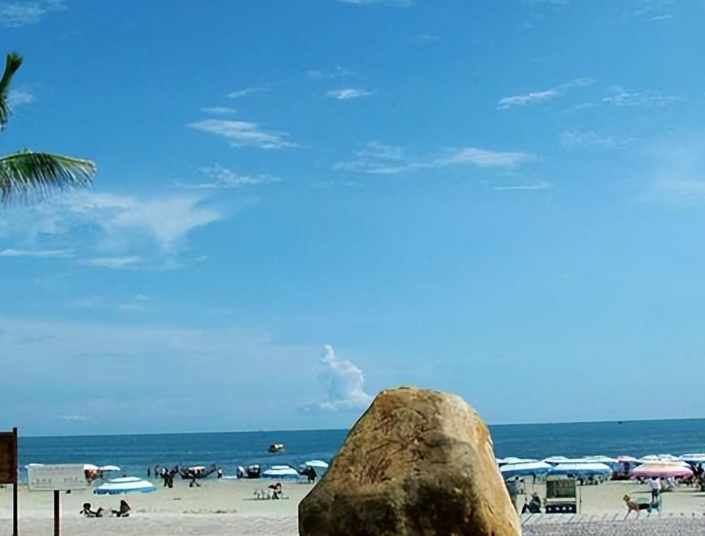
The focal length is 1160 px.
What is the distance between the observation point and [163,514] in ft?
103

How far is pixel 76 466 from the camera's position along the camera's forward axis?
1753 cm

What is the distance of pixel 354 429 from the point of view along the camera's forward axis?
40.4ft

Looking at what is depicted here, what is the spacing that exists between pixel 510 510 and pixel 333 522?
1736 millimetres

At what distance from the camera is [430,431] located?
1162 centimetres

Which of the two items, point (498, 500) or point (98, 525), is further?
point (98, 525)

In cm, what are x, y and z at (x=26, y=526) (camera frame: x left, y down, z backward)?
(638, 507, -2248)

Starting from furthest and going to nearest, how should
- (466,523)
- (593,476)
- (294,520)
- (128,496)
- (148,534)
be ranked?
(593,476) > (128,496) > (294,520) > (148,534) > (466,523)

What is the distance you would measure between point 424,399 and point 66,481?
25.8ft

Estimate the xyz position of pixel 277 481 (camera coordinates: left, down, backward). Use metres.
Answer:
(4.43, 12.53, -68.27)

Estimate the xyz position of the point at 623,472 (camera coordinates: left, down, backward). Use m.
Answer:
(-14.08, 10.66, -61.47)

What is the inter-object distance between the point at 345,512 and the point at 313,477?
186 feet

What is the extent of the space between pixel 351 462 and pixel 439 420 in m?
0.98

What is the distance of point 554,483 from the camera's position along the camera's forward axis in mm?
31076

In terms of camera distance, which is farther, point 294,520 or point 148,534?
point 294,520

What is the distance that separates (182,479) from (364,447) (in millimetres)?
65301

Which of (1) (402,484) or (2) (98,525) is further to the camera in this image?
(2) (98,525)

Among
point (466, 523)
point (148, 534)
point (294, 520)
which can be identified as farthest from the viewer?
point (294, 520)

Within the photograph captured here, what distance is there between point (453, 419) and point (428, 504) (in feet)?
4.23

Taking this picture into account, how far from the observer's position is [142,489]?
50263mm

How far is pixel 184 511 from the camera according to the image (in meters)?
37.2

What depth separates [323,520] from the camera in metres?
11.2

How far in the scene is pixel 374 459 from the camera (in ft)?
37.9
